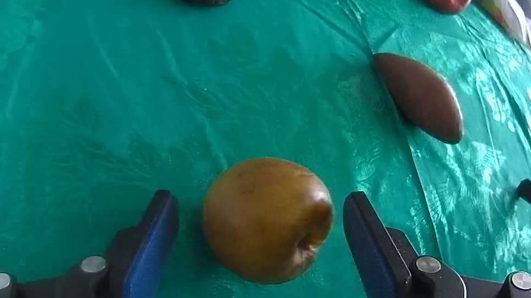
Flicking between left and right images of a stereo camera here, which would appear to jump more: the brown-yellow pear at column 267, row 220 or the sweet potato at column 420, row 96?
the brown-yellow pear
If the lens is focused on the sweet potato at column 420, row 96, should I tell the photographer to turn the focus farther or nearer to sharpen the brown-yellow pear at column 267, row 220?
nearer
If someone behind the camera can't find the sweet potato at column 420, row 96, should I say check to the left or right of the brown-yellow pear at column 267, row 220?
right
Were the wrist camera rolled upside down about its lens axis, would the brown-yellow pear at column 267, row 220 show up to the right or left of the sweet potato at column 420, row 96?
right
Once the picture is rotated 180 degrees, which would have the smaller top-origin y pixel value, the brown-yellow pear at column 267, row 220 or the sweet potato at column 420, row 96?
the brown-yellow pear
